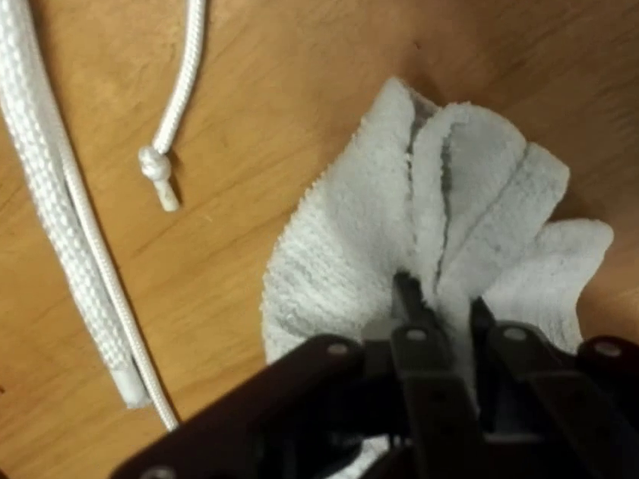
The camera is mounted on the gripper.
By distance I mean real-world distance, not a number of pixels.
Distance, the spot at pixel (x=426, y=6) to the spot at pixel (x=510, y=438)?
0.129 meters
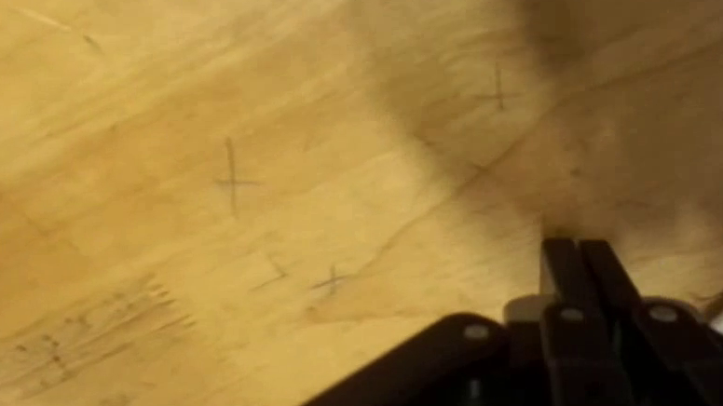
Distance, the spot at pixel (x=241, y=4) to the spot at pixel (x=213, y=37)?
0.012 meters
